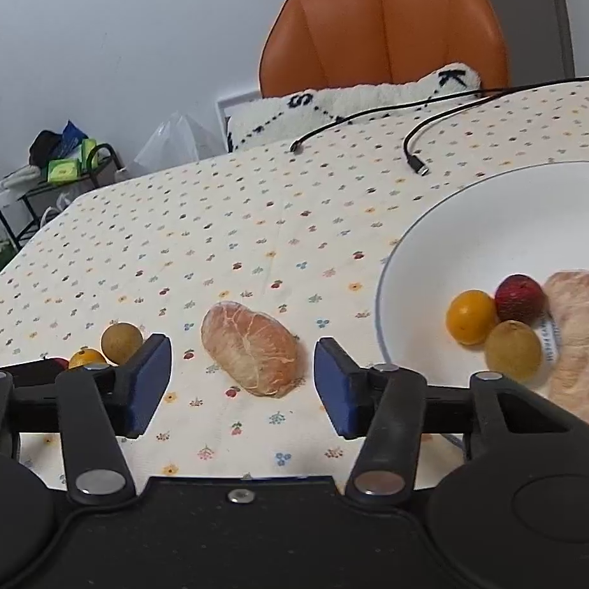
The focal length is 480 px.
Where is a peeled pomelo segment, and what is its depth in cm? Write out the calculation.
Position in the image: (249, 347)
Opposite edges: (227, 373), (279, 322)
Span in pixels = √((279 − 227)² + (373 − 322)²) = 73 px
Physical span ≈ 3.8 cm
Distance from the camera = focal length × physical span / span in pixels = 480 × 3.8 / 73 = 25.0 cm
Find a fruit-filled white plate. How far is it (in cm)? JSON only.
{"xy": [547, 206], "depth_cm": 23.1}
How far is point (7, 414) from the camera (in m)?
0.075
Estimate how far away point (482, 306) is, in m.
0.190
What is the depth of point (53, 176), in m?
1.807
